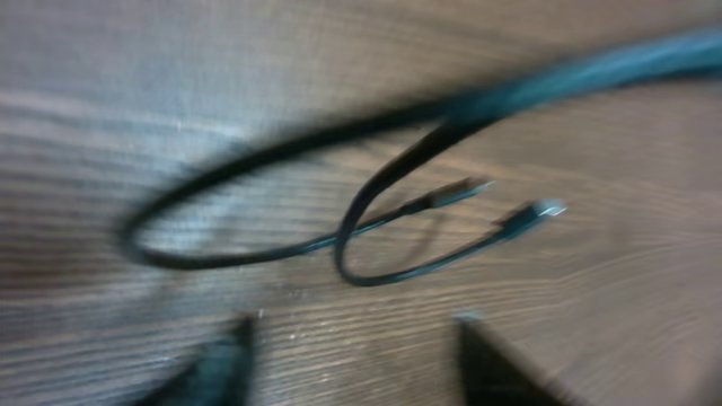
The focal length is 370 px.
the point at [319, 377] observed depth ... 17.9cm
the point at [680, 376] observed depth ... 44.8cm
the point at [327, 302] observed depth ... 18.4cm
